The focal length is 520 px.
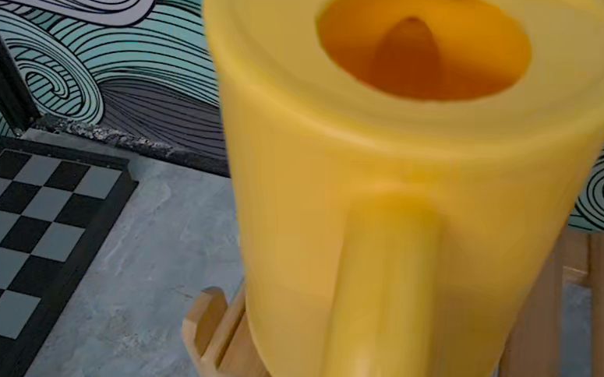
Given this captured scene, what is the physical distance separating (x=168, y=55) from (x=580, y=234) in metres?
0.453

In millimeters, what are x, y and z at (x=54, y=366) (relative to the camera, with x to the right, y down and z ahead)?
(-211, 141, 482)

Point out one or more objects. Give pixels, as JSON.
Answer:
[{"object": "yellow can", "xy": [419, 138]}]

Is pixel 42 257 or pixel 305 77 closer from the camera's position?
pixel 305 77

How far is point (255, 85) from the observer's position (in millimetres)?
87

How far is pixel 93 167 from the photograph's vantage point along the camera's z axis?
1.895 feet

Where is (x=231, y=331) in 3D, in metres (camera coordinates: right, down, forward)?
(-0.025, 0.049, 0.204)

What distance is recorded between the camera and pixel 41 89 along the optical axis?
0.675 m

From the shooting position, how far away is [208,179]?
0.594m

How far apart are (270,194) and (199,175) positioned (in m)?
0.510

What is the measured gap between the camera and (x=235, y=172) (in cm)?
11.0

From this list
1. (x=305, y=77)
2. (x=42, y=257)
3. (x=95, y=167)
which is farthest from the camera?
(x=95, y=167)

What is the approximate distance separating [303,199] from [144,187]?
52.6 cm

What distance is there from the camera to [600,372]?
18.8cm

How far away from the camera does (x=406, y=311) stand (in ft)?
0.263

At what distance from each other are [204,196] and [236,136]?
490 mm

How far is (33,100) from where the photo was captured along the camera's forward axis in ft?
2.290
